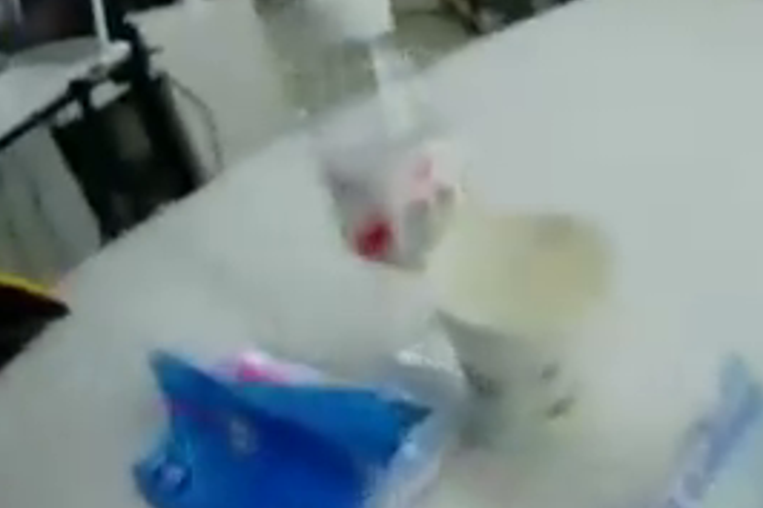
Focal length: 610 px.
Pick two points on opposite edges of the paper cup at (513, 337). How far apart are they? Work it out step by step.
True span ≈ 8.4 cm
Edge pixels: (505, 433), (524, 216)
Span in the image = √((524 − 505)² + (433 − 216)²) = 218 px
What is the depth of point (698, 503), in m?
0.184
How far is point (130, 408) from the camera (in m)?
0.336
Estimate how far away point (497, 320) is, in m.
0.192
